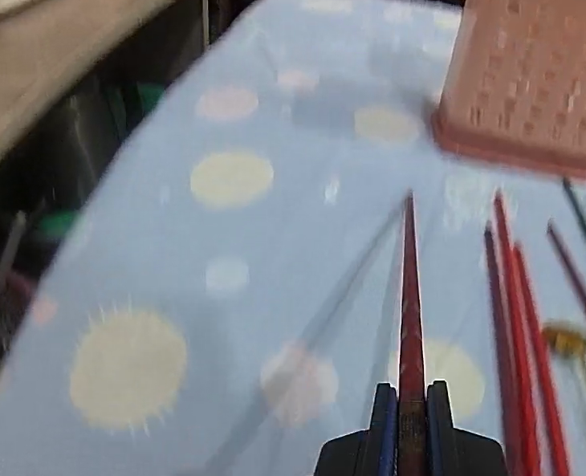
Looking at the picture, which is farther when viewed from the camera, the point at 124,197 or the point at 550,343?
the point at 124,197

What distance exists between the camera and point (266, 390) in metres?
0.212

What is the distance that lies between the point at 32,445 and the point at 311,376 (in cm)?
13.9

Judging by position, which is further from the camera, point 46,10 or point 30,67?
point 46,10

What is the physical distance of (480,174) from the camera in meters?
0.317

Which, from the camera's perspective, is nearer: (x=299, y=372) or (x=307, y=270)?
(x=299, y=372)

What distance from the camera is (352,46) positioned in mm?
441

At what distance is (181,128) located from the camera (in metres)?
0.348

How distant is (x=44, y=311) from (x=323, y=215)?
6.63 inches

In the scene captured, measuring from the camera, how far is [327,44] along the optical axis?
17.39 inches

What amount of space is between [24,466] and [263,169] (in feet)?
0.726

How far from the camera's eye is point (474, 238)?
276 millimetres

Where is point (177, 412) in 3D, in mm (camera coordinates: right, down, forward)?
(-54, 75, 206)

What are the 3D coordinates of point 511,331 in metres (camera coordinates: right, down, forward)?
(0.110, 0.047, 0.230)

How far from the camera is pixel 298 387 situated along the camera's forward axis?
213 millimetres

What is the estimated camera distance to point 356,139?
0.338 meters

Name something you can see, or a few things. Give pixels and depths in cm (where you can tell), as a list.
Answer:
- pink perforated utensil basket (571, 69): 26.3 cm
- dark red chopstick (408, 294)

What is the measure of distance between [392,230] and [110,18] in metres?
0.340
